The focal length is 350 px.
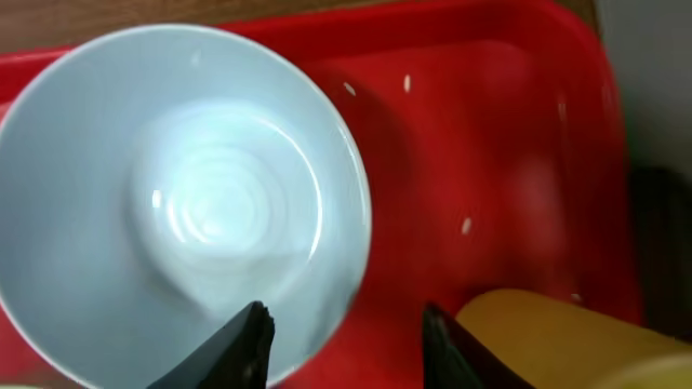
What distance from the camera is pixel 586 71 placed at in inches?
5.81

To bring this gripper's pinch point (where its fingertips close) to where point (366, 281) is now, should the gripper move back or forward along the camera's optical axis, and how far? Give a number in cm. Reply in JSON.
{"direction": "forward", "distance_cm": 6.2}

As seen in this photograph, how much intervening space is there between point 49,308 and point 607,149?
22.0 cm

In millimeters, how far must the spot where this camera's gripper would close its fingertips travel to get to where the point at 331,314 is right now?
20

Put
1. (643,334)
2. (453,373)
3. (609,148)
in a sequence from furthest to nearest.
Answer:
(609,148) → (643,334) → (453,373)

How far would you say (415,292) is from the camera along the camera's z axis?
0.517 feet

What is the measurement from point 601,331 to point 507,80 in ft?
0.350

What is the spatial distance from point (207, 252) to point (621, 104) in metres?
0.189

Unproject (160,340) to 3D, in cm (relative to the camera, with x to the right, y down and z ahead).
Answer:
(-7.1, 5.5, 13.3)

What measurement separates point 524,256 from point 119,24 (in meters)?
0.207

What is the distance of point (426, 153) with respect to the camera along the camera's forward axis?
0.155 meters

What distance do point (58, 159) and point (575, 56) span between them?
0.204 metres

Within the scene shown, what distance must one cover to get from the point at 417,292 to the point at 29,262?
0.476 ft

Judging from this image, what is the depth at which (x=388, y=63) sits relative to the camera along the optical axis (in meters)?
0.153

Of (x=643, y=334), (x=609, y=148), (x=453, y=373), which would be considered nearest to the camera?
(x=453, y=373)

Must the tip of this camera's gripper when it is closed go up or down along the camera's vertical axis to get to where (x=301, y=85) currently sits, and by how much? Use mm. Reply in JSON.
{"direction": "up", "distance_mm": 70}

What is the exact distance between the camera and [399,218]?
156mm

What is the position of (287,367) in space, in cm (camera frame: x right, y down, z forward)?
(-1.8, 5.3, 10.8)

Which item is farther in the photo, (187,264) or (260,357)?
(187,264)

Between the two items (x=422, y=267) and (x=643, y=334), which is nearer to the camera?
(x=643, y=334)

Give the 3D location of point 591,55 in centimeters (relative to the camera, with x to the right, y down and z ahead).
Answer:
(10.2, -5.8, 14.5)

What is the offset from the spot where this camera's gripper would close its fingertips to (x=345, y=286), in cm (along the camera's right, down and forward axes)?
(0.1, -0.4, 1.8)

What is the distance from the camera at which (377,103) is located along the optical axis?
15.4cm

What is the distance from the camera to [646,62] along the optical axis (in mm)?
142

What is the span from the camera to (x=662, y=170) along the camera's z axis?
14.7cm

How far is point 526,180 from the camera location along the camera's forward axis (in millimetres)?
157

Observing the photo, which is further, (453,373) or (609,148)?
(609,148)
